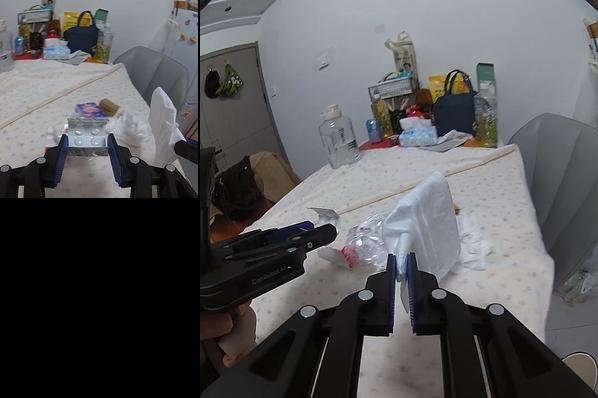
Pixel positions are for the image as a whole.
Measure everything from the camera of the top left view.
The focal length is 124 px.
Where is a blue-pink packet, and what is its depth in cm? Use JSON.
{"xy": [90, 110], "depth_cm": 29.3}
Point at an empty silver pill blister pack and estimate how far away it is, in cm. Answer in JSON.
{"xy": [87, 136], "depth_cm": 12.7}
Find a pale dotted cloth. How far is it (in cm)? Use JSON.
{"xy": [6, 118], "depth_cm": 23.9}
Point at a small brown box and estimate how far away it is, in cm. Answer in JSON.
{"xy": [107, 107], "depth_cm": 30.7}
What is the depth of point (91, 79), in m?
0.451
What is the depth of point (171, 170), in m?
0.060
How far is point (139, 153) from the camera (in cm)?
23.6
